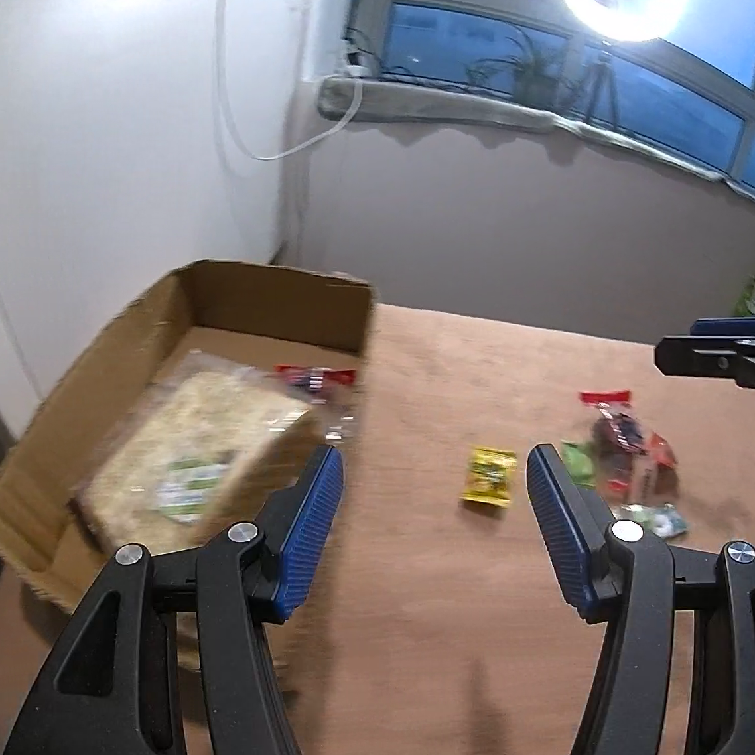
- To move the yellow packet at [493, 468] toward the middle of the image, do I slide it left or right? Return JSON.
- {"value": "left"}
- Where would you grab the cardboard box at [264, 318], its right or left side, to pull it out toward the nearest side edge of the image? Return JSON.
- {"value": "left"}
